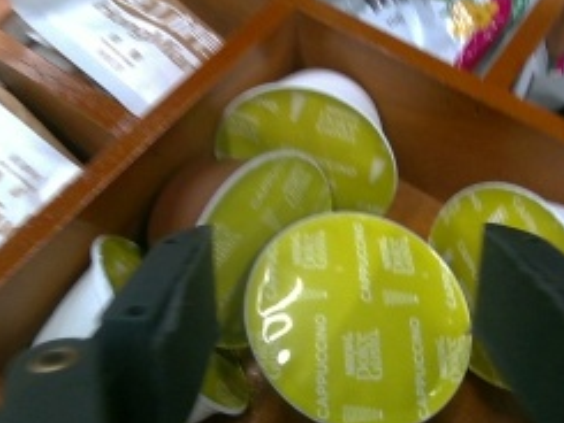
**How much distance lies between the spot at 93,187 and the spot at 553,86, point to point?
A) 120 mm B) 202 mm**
A

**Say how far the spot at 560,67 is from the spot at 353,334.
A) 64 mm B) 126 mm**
B

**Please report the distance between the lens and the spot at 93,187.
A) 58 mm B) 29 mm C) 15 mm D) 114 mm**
D

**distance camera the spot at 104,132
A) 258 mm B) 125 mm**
B

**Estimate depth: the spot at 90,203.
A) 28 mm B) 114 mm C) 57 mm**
B

